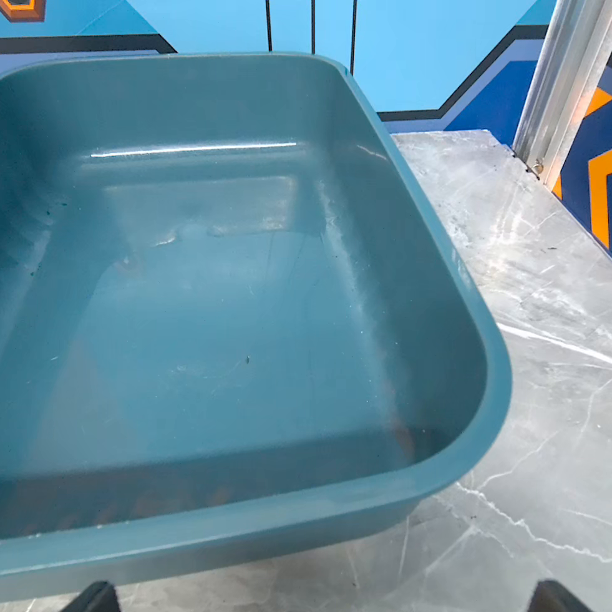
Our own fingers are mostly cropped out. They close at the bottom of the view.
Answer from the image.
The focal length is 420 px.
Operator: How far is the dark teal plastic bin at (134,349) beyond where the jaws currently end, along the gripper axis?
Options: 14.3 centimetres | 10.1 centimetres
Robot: 14.3 centimetres
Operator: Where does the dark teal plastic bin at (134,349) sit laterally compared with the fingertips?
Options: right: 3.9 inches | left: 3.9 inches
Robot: left: 3.9 inches
